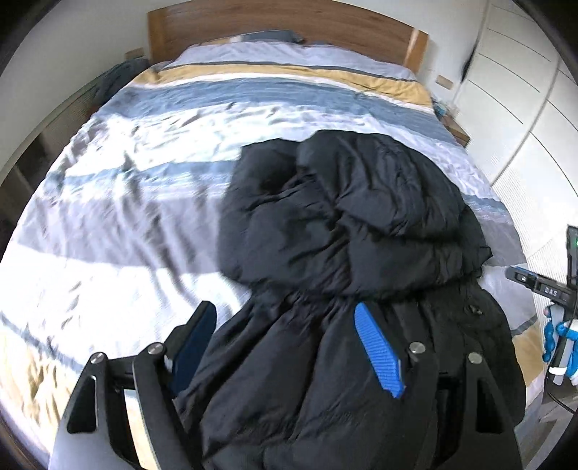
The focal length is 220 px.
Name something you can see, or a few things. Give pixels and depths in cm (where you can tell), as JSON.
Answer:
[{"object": "striped bed", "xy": [137, 202], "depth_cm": 36.8}, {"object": "puffy black coat", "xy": [346, 231], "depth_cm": 28.2}, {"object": "headboard", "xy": [274, 25]}]

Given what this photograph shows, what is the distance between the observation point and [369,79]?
0.900m

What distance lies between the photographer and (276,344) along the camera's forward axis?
0.222 meters

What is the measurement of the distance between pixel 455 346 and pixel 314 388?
0.697 feet

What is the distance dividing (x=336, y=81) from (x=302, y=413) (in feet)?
4.009

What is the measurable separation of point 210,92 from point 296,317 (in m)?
0.854

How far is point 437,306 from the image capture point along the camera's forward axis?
257 mm

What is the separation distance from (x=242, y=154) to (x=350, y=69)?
100.9 centimetres

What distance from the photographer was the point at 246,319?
0.246 meters

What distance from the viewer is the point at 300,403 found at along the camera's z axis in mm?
189

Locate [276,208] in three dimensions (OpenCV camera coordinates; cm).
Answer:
(-1.3, -4.6, 29.0)

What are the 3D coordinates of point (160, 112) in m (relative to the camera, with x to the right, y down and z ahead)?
(-0.440, -0.458, 0.583)

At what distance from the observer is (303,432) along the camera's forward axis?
6.78 inches

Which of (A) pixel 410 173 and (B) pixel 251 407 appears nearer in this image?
(B) pixel 251 407

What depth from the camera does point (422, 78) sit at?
1.123 m

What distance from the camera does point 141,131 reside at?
20.26 inches

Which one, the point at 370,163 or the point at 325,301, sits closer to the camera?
the point at 325,301
